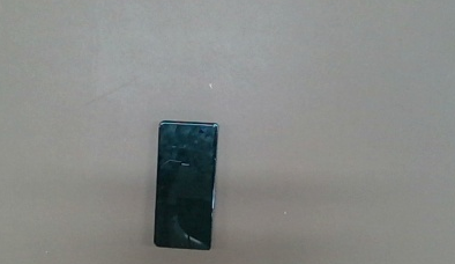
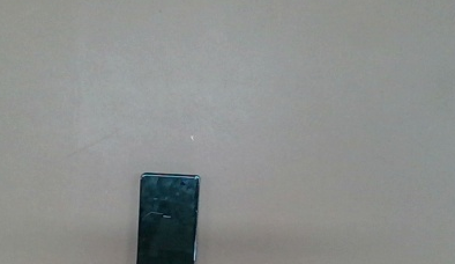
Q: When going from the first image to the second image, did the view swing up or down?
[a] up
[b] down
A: a
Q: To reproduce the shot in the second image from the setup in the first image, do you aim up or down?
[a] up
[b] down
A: a
